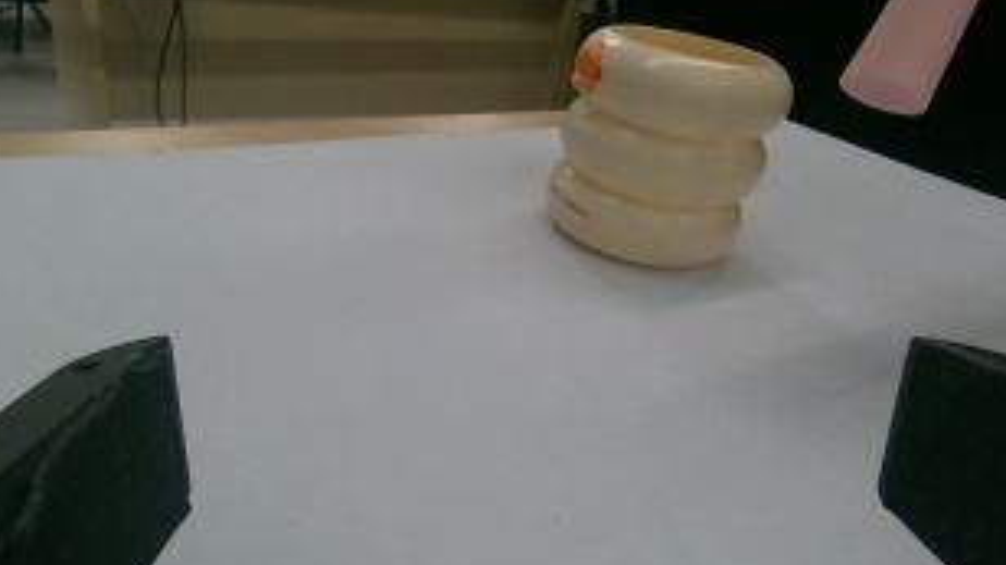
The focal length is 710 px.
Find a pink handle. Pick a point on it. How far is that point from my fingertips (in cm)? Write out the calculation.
Where the fingertips would meet: pixel (520, 362), depth ≈ 11.2 cm
Pink handle: pixel (893, 76), depth ≈ 25.1 cm
Forward = object depth - fingertip depth = 25.1 - 11.2 = 13.9 cm
Right of the fingertips ≈ 14.6 cm
Down from the fingertips ≈ -10.0 cm
Distance = √(forward² + right² + down²) = √(13.9² + 14.6² + (-10.0)²) = 22.5 cm
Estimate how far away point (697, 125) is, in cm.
31.2
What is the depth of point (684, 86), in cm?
30.6
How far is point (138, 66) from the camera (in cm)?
141.3
